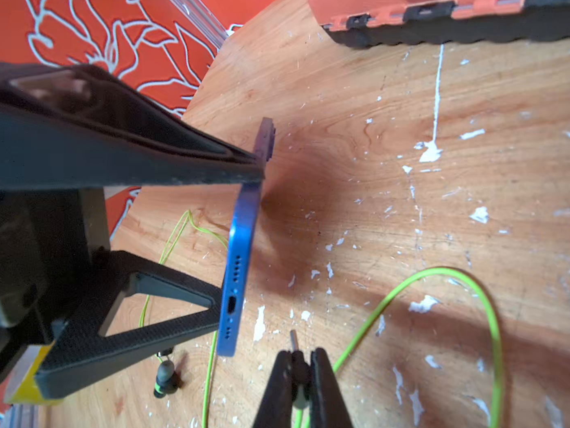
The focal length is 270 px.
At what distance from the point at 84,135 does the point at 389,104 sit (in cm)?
17.1

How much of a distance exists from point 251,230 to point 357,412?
86 mm

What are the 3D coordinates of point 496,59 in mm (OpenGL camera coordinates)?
(115, 78, -139)

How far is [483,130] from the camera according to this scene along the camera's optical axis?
12.8cm

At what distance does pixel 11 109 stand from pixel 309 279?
0.456 feet

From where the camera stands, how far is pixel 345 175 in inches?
7.19

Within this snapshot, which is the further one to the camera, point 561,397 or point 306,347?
point 306,347

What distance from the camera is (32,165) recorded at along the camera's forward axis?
3.20 inches

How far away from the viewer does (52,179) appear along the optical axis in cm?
8.4

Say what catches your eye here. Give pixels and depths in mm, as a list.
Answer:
- tabletop (470, 118): 136 mm
- phone (235, 266): 100 mm

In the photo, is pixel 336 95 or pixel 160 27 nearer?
pixel 336 95

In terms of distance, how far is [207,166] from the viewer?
10.4 cm

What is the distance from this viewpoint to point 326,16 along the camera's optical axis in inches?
8.92

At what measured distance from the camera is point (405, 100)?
0.568 ft

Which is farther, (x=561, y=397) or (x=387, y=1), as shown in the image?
(x=387, y=1)

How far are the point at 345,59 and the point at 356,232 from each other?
171mm

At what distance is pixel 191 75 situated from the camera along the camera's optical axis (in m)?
0.66

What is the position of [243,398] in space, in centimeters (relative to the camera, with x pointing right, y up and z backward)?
(-2.4, -9.9, -16.2)
